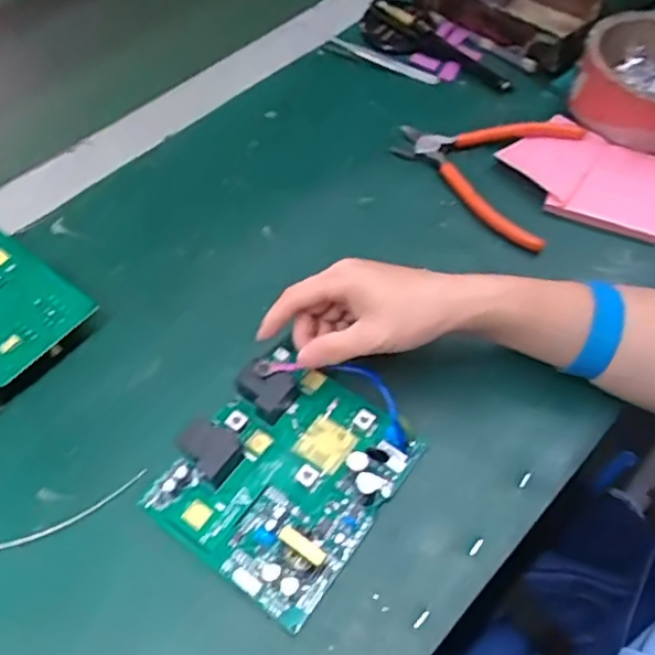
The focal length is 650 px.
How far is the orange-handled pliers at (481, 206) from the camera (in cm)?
52.2
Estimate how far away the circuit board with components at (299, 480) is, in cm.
37.0
